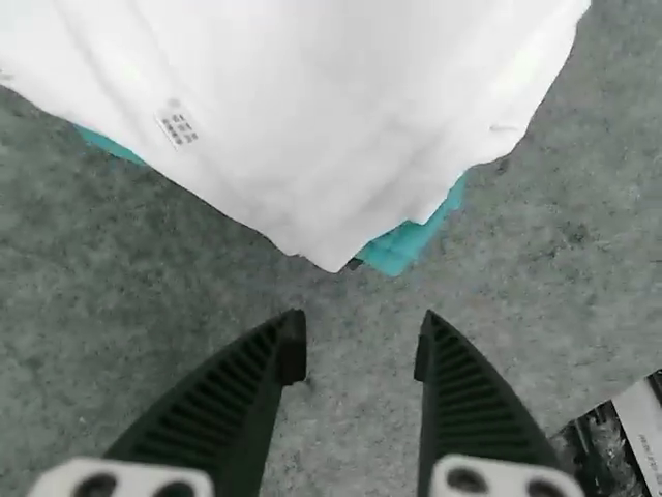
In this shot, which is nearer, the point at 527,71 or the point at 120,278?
the point at 527,71

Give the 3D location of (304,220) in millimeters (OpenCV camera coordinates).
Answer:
(-12, -10, 156)

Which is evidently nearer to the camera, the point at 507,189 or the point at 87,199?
the point at 87,199

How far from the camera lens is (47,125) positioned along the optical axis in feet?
0.715

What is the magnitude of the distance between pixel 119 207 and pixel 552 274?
235 mm

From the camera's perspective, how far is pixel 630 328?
0.282m

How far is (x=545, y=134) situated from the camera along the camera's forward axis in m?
0.262

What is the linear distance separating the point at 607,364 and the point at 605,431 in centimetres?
94.6

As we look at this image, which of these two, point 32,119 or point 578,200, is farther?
point 578,200

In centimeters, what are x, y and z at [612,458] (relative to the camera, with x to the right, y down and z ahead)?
(61.6, 47.4, 105.9)

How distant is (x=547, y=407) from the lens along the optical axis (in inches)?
10.92

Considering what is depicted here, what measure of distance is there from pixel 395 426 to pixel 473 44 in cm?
19.7

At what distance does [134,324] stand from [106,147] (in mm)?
98

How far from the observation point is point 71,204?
0.223 metres

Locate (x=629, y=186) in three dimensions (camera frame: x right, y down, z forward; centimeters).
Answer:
(16.8, -3.6, 27.4)

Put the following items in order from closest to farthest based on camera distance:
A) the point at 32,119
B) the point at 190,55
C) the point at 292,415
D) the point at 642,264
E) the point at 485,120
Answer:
the point at 190,55
the point at 485,120
the point at 32,119
the point at 292,415
the point at 642,264

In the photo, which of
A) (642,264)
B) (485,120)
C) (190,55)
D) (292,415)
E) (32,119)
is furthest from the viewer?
(642,264)

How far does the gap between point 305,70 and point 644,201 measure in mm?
229

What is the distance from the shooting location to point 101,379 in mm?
232

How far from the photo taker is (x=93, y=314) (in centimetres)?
22.8

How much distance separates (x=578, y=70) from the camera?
26.2 centimetres

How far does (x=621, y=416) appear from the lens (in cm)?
104.4

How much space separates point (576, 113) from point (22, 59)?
0.860 feet
